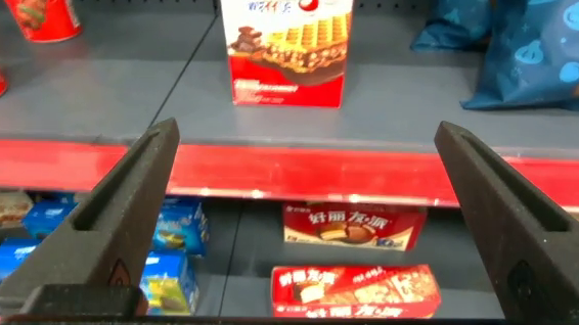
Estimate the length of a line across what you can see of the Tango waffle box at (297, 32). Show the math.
Actual span ≈ 10.7 cm
Edge pixels: (225, 32), (350, 32)
Span in pixels = 350 - 225 = 125 px
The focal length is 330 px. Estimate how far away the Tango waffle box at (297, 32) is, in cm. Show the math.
Distance from the camera = focal length * actual span / span in pixels = 330 * 10.7 / 125 = 28.2 cm
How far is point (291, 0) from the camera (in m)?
0.269
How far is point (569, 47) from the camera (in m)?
0.264
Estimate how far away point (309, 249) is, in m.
0.668
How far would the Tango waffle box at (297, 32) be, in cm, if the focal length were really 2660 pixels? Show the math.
Distance from the camera = focal length * actual span / span in pixels = 2660 * 10.7 / 125 = 227.7 cm
